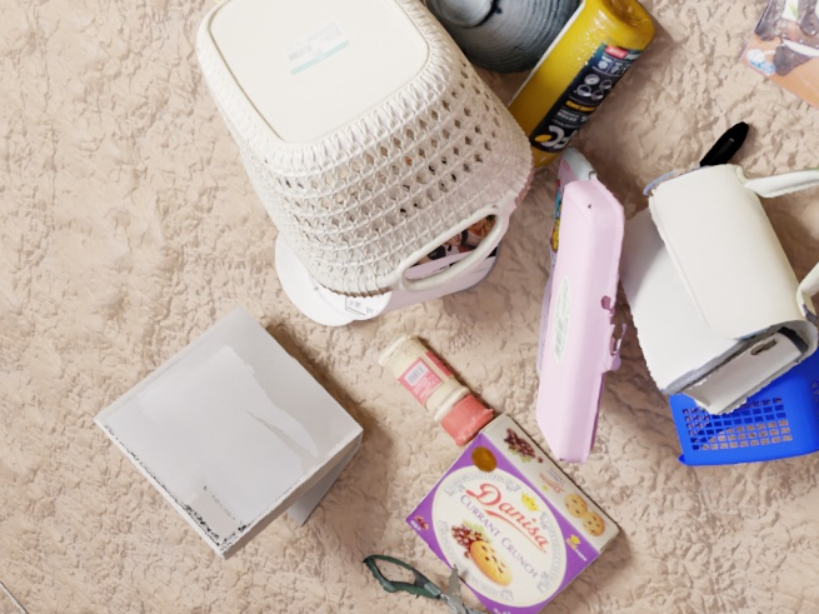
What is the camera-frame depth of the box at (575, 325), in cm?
84.1
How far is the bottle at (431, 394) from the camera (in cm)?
99.0
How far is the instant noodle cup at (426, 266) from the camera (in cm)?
90.6
